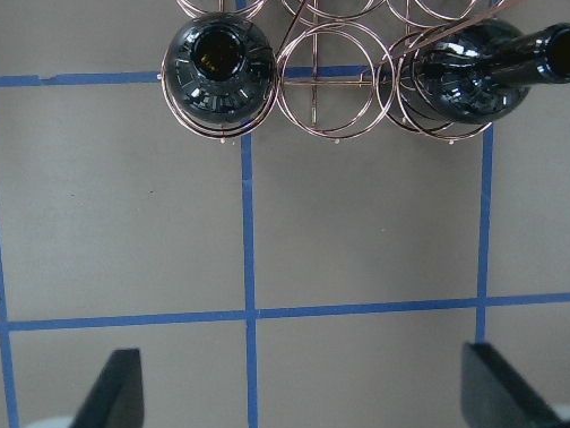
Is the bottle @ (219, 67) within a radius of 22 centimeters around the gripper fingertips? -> Yes.
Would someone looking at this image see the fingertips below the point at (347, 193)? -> Yes.
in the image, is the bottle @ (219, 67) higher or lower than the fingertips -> Higher.
